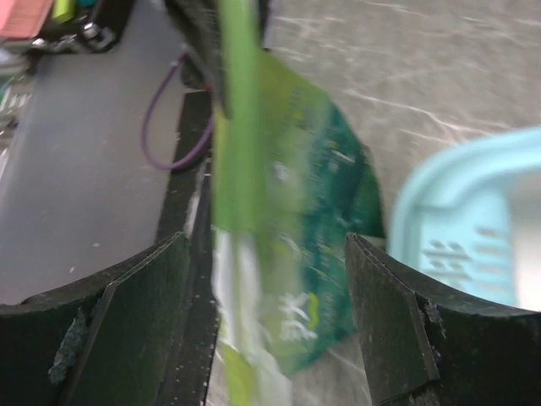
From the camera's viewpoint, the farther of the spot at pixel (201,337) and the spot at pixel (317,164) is the spot at pixel (201,337).
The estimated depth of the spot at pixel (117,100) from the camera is 555 mm.
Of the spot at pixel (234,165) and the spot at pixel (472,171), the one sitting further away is the spot at pixel (472,171).
